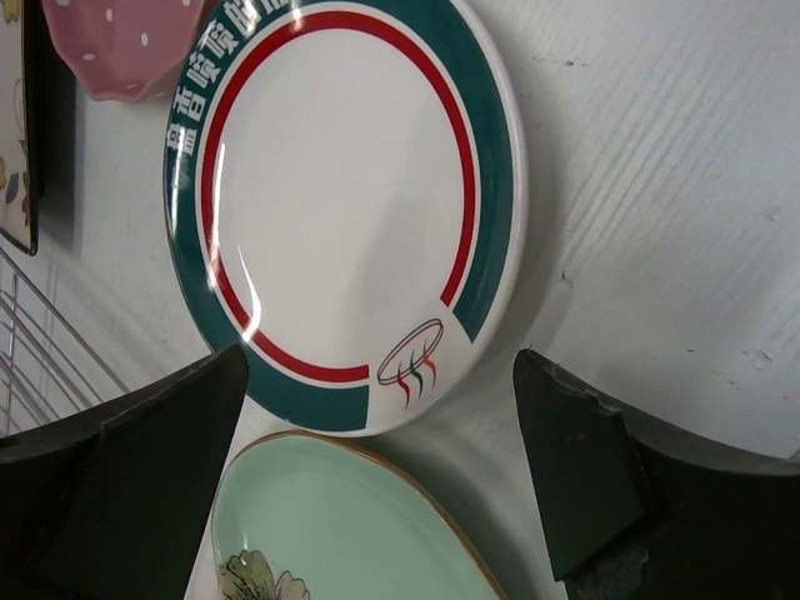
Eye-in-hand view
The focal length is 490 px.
To get to the spot where the white teal-rimmed plate at pixel (345,175) is, the pink dotted plate at pixel (123,46) should go, by the camera's axes, 0.139 m to the right, 0.095 m down and 0.066 m back.
Vertical direction of the dish rack at pixel (54,374) from the pink dotted plate at pixel (123,46) in the frame: down
the white teal-rimmed plate at pixel (345,175) is the destination; in depth from the camera, the dish rack at pixel (54,374) goes closer
For the dish rack at pixel (54,374) to line up with the gripper, a person would need to move it in this view to the right.
